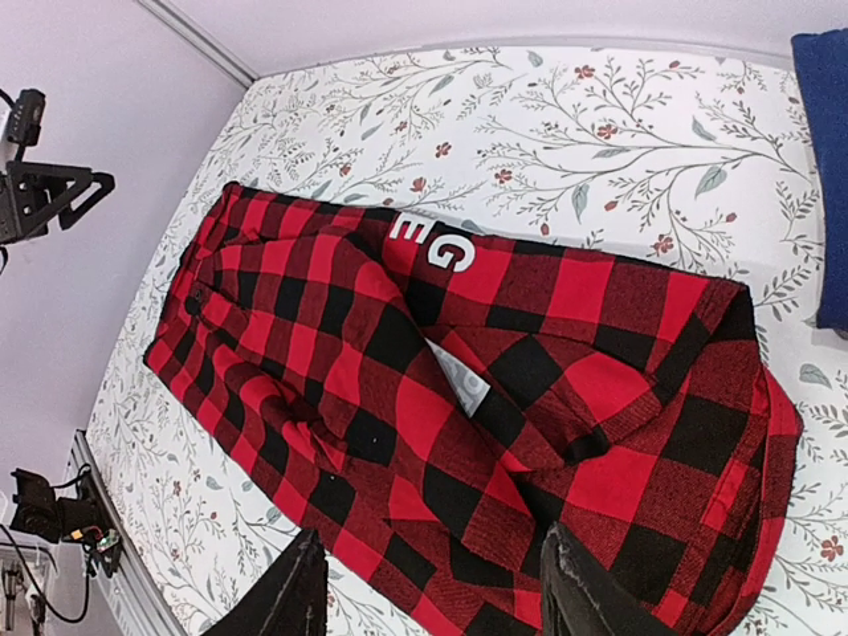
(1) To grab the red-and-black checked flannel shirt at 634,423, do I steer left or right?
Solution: right
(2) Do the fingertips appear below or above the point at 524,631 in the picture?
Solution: above
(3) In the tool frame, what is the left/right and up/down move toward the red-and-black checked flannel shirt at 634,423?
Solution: right 4.3 in, down 2.2 in
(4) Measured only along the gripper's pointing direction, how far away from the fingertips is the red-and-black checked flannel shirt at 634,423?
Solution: approximately 4.3 in
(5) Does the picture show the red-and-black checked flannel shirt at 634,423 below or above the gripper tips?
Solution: above
